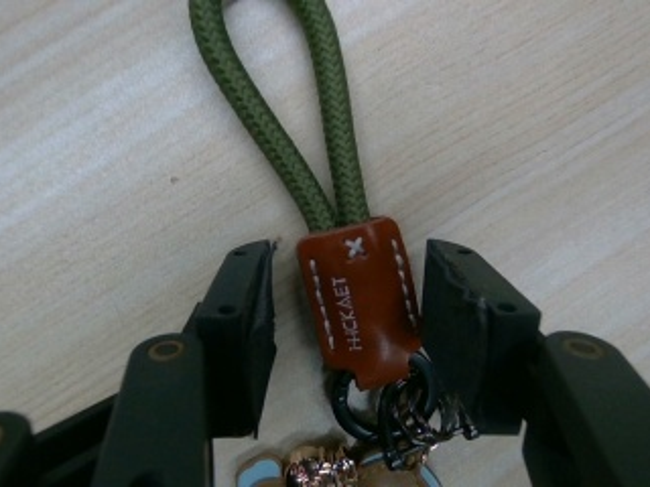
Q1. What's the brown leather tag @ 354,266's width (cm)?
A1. ~2.4 cm.

